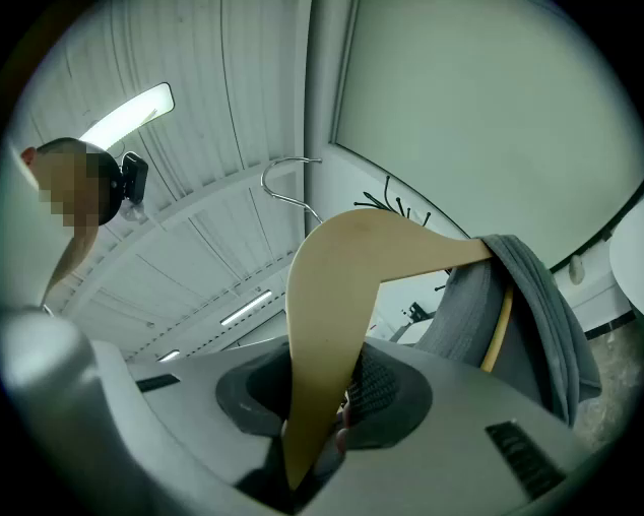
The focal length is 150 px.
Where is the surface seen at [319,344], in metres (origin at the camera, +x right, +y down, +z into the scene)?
(-0.001, 0.049, 0.080)

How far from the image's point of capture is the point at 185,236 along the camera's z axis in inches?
55.26

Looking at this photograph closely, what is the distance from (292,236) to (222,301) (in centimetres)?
181.2

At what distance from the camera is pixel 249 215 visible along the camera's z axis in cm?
185.6

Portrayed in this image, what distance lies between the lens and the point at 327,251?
0.089 metres

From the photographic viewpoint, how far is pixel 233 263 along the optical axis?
2283 millimetres

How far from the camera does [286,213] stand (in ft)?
7.503

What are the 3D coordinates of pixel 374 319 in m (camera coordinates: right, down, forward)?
(0.809, 0.954, 2.220)

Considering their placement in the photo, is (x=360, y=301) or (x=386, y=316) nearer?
(x=360, y=301)

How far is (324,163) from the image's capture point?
1428 millimetres

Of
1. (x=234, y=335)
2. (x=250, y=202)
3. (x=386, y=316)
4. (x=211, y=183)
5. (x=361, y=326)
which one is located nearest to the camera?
(x=361, y=326)

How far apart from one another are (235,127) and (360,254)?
1.654 metres

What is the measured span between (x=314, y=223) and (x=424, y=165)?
1680 mm

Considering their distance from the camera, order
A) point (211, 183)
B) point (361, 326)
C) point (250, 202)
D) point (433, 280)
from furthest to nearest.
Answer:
point (250, 202) → point (211, 183) → point (433, 280) → point (361, 326)

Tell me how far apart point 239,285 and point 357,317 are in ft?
10.287

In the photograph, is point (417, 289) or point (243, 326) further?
point (243, 326)

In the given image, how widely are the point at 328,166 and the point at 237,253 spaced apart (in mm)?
1802

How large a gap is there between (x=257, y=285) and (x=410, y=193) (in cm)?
285.1

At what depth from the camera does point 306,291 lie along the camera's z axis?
83mm

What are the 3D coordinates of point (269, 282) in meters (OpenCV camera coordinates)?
(-1.207, 0.576, 3.418)

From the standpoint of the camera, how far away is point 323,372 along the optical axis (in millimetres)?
77

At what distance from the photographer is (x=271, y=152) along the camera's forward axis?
4.645 ft
